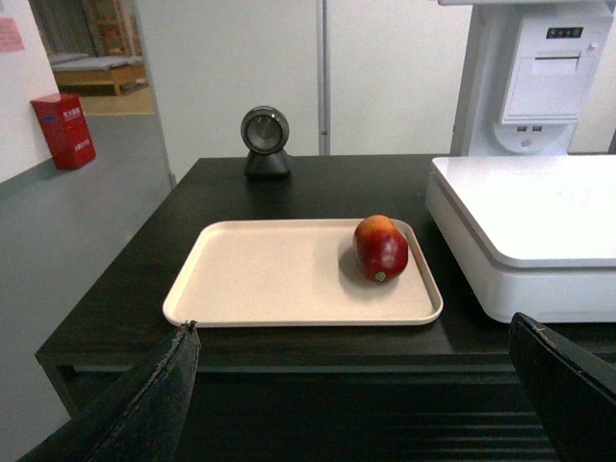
Compute the norm of the vector from the beige tray near (269, 278) to the dark red mango near (381, 248).
143 millimeters

Seen from the camera, which is farther off, the round black barcode scanner near (267, 140) or the beige tray near (269, 278)?
the round black barcode scanner

Pixel (202, 196) and the dark red mango near (381, 248): which of them is farther from the lens?
pixel (202, 196)

